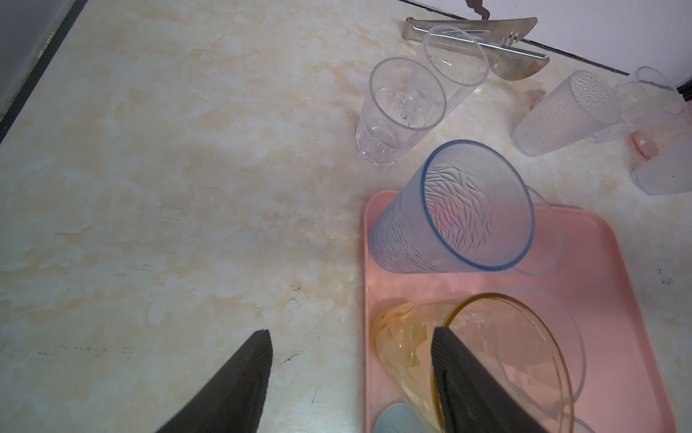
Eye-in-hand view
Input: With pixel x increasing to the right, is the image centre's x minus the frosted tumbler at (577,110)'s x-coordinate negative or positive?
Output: negative
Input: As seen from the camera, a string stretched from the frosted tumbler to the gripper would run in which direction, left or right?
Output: left
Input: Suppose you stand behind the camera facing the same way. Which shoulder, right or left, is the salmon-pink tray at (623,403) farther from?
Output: left
